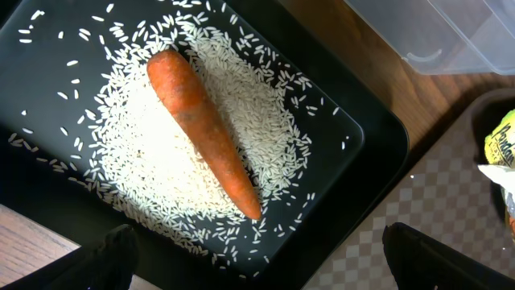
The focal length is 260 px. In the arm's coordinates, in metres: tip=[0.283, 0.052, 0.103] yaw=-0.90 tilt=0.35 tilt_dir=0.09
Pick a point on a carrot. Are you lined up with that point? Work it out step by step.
Carrot: at (175, 83)
Spot straight below the gripper: (233, 173)
Error right in the image ≈ -0.035 m
Error up in the image ≈ 0.060 m
Image right, in the arm's axes = (cos(yaw), sin(yaw)) = (cos(-0.90), sin(-0.90)) = (0.622, -0.783)
Image up, in the arm's axes = (-sin(yaw), cos(yaw)) = (0.783, 0.622)
Move = error right × image right + error up × image up = -0.035 × (0.622, -0.783) + 0.060 × (0.783, 0.622) = (0.025, 0.065) m
Goal = tip + move = (0.283, 0.052) + (0.025, 0.065) = (0.308, 0.117) m
Distance to move = √(0.025² + 0.065²) = 0.070 m
Lined up (within 0.02 m)? 0.070 ≥ 0.02, so no
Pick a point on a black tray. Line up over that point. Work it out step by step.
Black tray: at (52, 201)
Spot straight below the gripper: (233, 173)
Error right in the image ≈ -0.115 m
Error up in the image ≈ -0.015 m
Image right, in the arm's axes = (cos(yaw), sin(yaw)) = (cos(-0.90), sin(-0.90)) = (0.622, -0.783)
Image up, in the arm's axes = (-sin(yaw), cos(yaw)) = (0.783, 0.622)
Move = error right × image right + error up × image up = -0.115 × (0.622, -0.783) + (-0.015) × (0.783, 0.622) = (-0.083, 0.081) m
Goal = tip + move = (0.283, 0.052) + (-0.083, 0.081) = (0.200, 0.133) m
Distance to move = √((-0.083)² + 0.081²) = 0.116 m
Lined up to begin with (within 0.02 m)? 0.116 ≥ 0.02, so no
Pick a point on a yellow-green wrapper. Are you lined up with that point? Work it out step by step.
Yellow-green wrapper: at (500, 141)
Spot straight below the gripper: (233, 173)
Error right in the image ≈ 0.234 m
Error up in the image ≈ 0.018 m
Image right, in the arm's axes = (cos(yaw), sin(yaw)) = (cos(-0.90), sin(-0.90)) = (0.622, -0.783)
Image up, in the arm's axes = (-sin(yaw), cos(yaw)) = (0.783, 0.622)
Move = error right × image right + error up × image up = 0.234 × (0.622, -0.783) + 0.018 × (0.783, 0.622) = (0.160, -0.172) m
Goal = tip + move = (0.283, 0.052) + (0.160, -0.172) = (0.443, -0.120) m
Distance to move = √(0.160² + (-0.172)²) = 0.235 m
Lined up (within 0.02 m)? 0.235 ≥ 0.02, so no
